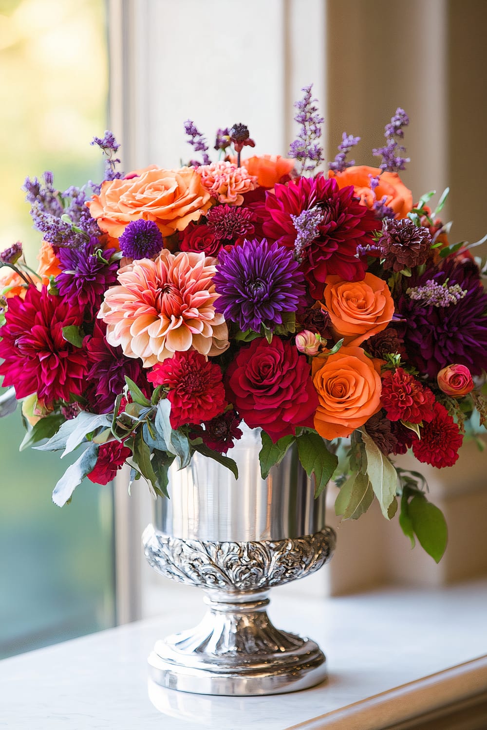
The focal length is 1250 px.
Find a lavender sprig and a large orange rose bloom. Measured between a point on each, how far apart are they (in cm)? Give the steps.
Lavender sprig: at (307, 133), depth ≈ 103.1 cm
Large orange rose bloom: at (152, 201), depth ≈ 98.2 cm
Gap in the image plane ≈ 13.9 cm
Depth gap = 103.1 − 98.2 = 4.9 cm
Total distance = √(gap in the image plane² + depth gap²) = √(13.9² + 4.9²) = 14.7 cm
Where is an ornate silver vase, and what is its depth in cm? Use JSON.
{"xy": [239, 573], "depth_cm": 102.6}
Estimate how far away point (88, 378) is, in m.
0.975
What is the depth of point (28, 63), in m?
1.352
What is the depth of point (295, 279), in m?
0.939
